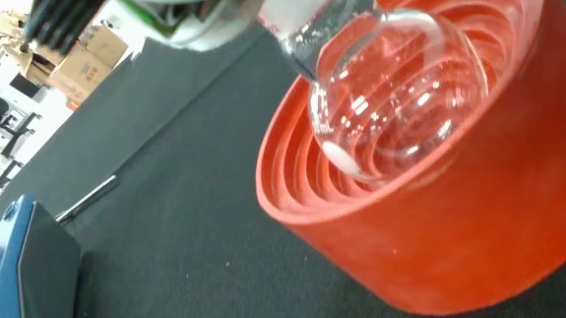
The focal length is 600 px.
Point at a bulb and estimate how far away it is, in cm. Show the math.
Pixel: (402, 82)
Endpoints: (323, 150), (455, 28)
Span in the image = √((455 - 323)² + (150 - 28)²) = 180 px
True span ≈ 4.7 cm
Distance from the camera = focal length × true span / span in the image = 600 × 4.7 / 180 = 15.7 cm
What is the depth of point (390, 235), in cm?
14.4
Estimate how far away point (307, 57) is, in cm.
15.9
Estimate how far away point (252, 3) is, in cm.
13.9
